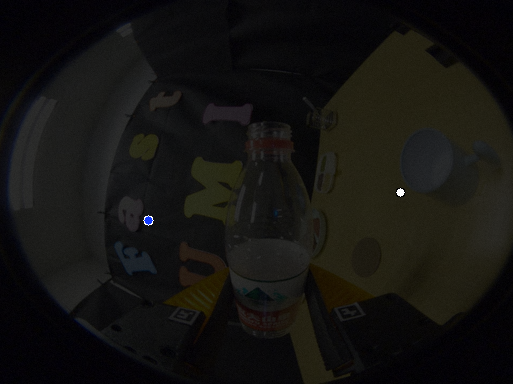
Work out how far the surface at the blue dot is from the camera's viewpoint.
Around 88.6 centimetres.
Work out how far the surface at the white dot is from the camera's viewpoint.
I'd say 21.9 centimetres.
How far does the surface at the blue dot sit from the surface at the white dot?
Close to 111.5 centimetres.
